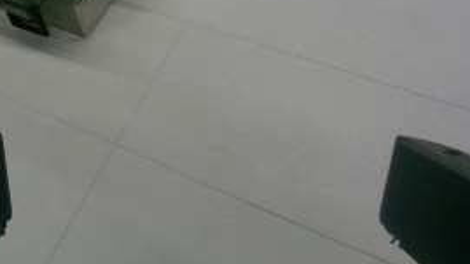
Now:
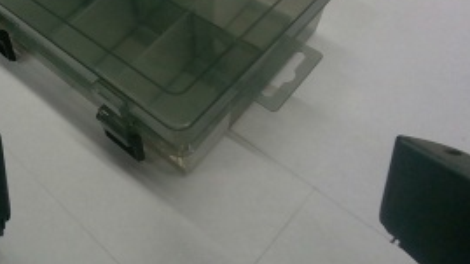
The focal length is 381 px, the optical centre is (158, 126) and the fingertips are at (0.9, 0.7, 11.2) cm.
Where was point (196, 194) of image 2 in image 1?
[97, 49]
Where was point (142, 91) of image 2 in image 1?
out of view
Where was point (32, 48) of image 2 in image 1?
out of view
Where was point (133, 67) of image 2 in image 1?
out of view
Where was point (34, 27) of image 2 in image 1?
out of view
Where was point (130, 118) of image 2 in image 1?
out of view
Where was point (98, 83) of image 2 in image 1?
out of view
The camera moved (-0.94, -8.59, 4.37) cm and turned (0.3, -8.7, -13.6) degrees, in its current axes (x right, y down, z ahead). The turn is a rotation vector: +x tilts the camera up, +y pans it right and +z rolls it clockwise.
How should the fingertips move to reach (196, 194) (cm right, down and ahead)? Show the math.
Match in image 1: (97, 49)
Lens distortion: small
With the camera's turn undone = (97, 49) rotated by (-0.3, 8.7, 13.6) degrees = (174, 46)
Disparity in y = 46 - 194 = -148 px
Pixels from centre = 46 - 126 = -80 px
Depth = (focal length · move down - pixels from centre · move ahead) / disparity = (381 · (-8.59) - (-80) · 4.37) / (-148) = (-3272.79 - (-349.6)) / (-148) = -2923.19 / (-148) = 19.8 cm
Right of the camera = (x - centre x) · depth / focal length = (196 - 158) · 19.8 / 381 = 2.0 cm
Down from the camera = (y - centre y) · depth / focal length = (194 - 126) · 19.8 / 381 = 3.5 cm
Offset = (right, down, depth) - fingertips = (2.0, 3.5, 19.8) - (0.9, 0.7, 11.2) = (1.1, 2.8, 8.6) cm
Between the fingers? no
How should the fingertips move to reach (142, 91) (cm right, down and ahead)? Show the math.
Match in image 1: out of view, so can't triangulate
Depth ≈ 17.2 cm
Right of the camera = (x - centre x) · depth / focal length = (142 - 158) · 17.2 / 381 = -0.7 cm
Down from the camera = (y - centre y) · depth / focal length = (91 - 126) · 17.2 / 381 = -1.6 cm
Offset = (right, down, depth) - fingertips = (-0.7, -1.6, 17.2) - (0.9, 0.7, 11.2) = (-1.6, -2.3, 6.0) cm
Between the fingers? no
